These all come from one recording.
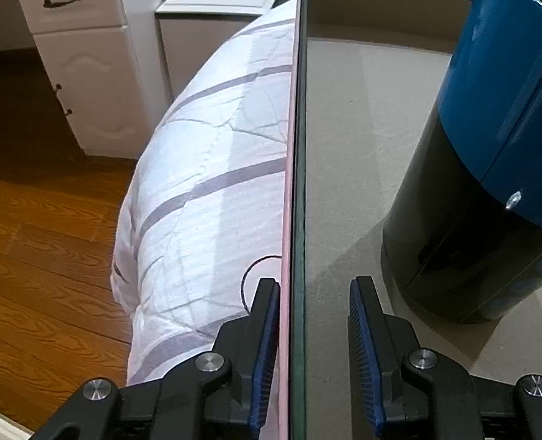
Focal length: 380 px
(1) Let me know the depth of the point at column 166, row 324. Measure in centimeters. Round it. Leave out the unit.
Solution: 13
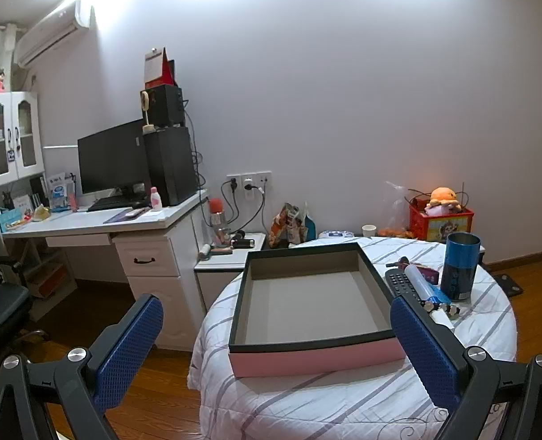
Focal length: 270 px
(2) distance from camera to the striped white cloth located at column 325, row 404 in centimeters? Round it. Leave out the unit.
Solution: 26
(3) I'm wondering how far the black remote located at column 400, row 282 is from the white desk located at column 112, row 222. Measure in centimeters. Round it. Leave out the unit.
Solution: 113
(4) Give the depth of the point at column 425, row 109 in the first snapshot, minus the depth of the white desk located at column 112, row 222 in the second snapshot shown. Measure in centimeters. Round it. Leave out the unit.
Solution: -89
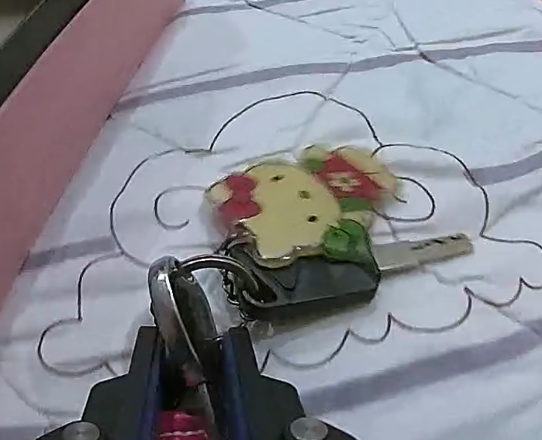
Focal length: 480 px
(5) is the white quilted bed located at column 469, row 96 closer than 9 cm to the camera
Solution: nope
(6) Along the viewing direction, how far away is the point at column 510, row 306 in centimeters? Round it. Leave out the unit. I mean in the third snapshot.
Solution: 13
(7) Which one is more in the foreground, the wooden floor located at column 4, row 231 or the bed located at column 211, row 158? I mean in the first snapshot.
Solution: bed
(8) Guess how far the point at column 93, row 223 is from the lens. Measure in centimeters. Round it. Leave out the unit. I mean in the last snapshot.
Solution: 15
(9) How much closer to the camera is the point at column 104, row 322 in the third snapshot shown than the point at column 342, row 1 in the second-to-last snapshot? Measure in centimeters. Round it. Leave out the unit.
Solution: 95
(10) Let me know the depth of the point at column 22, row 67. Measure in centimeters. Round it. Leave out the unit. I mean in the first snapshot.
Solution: 142
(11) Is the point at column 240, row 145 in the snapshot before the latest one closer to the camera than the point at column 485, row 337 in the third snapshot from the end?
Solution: nope
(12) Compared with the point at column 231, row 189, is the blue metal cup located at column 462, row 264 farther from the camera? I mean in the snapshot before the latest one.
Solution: nope
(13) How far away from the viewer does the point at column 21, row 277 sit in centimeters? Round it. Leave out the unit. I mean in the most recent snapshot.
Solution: 13
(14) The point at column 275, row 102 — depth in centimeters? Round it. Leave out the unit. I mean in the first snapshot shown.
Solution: 19
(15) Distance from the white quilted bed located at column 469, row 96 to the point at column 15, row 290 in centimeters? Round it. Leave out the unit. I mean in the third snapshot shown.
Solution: 18
